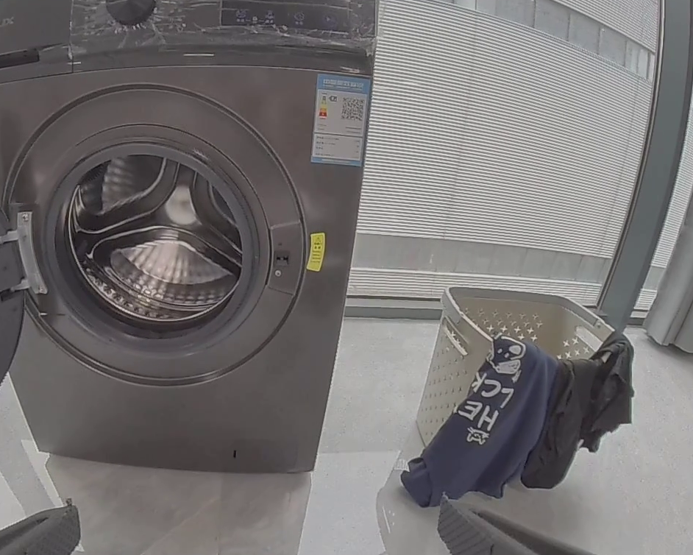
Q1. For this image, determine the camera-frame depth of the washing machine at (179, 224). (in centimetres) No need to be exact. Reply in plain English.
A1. The washing machine at (179, 224) sits about 53 centimeters away.

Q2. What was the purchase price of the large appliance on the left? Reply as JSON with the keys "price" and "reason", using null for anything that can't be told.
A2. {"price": null, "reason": "The photo does not show what was paid for the appliance."}

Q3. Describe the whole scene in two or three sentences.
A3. A dark grey front-loading washing machine stands with its door open and its drum empty, on a pale, shiny floor beside large windows. To its right, a light-coloured plastic basket has a navy garment with white print and a darker garment hanging over its side. Parts of a gripper show at the bottom edge, and a pale ribbed surface is visible through the glass.

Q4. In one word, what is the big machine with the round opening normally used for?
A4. Laundry

